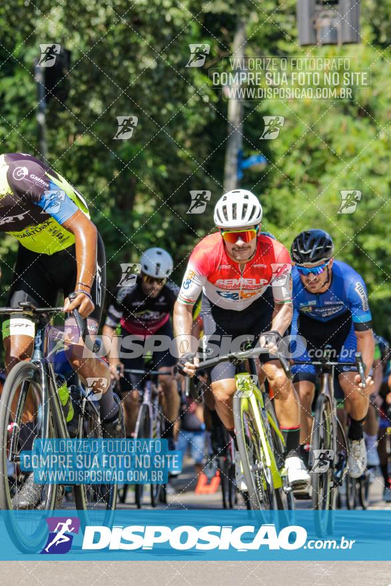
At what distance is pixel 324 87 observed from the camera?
125 ft

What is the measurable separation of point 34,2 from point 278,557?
19.1 m

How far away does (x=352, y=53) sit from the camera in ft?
142

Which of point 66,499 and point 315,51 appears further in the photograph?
point 315,51

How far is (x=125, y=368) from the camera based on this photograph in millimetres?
21422

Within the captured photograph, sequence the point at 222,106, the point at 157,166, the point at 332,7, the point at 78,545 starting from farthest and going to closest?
the point at 222,106, the point at 157,166, the point at 332,7, the point at 78,545

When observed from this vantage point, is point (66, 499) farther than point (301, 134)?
No

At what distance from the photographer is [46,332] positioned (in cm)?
1190

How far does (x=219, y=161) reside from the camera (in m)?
41.9

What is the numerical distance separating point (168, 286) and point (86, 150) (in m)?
11.0

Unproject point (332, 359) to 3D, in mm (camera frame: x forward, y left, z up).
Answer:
(17109, -1088, -533)

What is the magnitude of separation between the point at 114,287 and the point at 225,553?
20.2m

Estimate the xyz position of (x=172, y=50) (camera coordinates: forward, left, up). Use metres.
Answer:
(31.47, 0.33, 3.56)

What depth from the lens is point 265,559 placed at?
39.1ft

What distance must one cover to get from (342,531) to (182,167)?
62.4 feet

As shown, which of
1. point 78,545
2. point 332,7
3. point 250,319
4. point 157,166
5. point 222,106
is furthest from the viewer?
point 222,106

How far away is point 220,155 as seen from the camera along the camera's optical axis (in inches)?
1650

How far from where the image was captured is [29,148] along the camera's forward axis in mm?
30578

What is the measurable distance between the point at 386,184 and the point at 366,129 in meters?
1.73

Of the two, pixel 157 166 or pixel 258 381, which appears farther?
pixel 157 166

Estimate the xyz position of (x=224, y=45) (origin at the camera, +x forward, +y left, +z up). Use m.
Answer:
(38.72, -0.53, 4.46)

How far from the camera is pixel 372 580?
10.9 meters

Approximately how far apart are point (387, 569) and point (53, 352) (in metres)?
2.28
